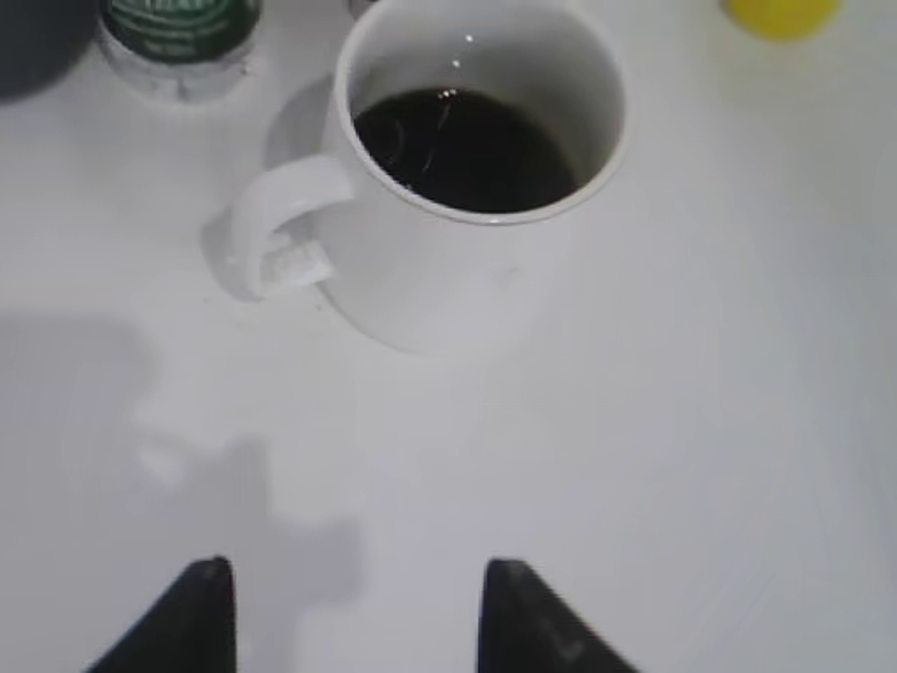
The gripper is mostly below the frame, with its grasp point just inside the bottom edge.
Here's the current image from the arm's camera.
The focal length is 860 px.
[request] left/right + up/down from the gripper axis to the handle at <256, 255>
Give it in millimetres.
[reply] left 27 mm; up 24 mm
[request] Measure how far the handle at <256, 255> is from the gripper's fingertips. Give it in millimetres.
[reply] approx. 149 mm
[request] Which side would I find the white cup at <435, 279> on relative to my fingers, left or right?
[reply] right
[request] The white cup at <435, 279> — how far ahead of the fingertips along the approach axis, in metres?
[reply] approx. 0.14 m
